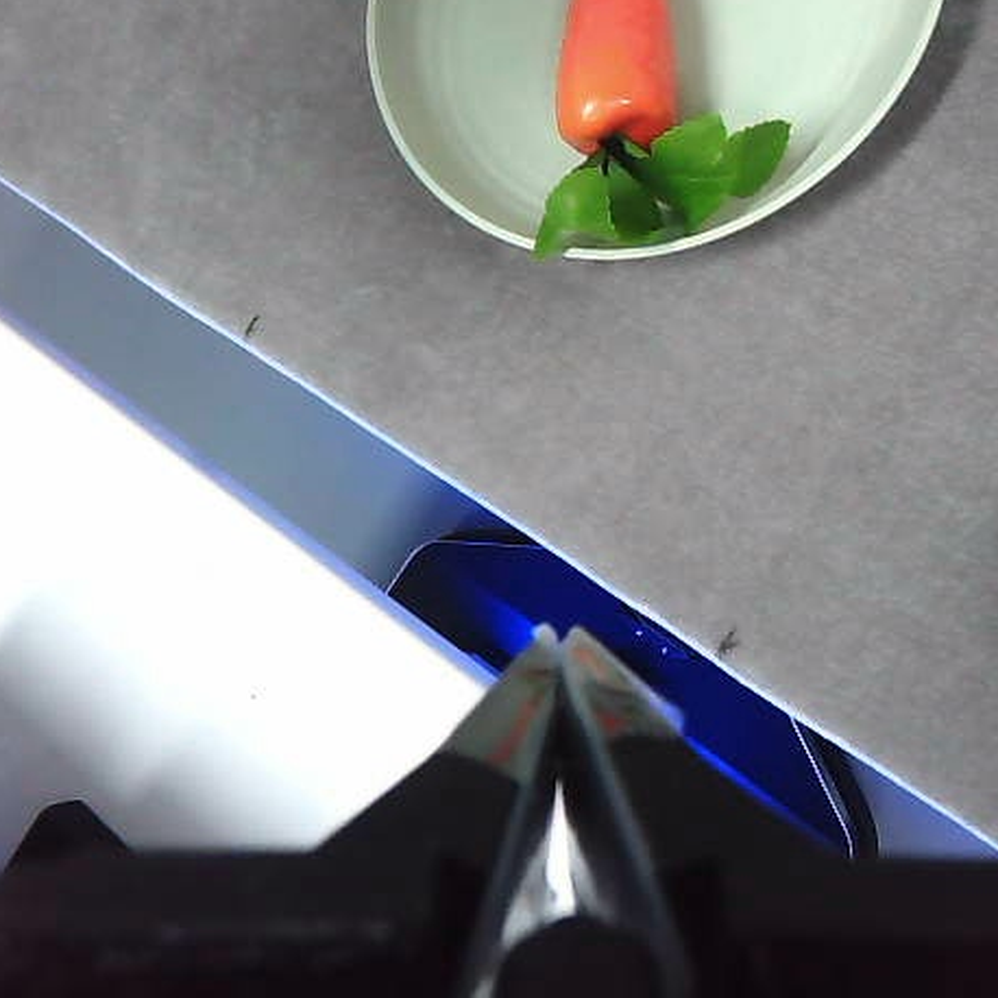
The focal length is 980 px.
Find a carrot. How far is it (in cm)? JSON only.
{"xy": [615, 92], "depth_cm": 31.0}
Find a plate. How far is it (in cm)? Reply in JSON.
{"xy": [809, 40], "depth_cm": 33.3}
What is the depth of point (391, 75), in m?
0.363
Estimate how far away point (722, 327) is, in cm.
33.2
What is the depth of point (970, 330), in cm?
30.9
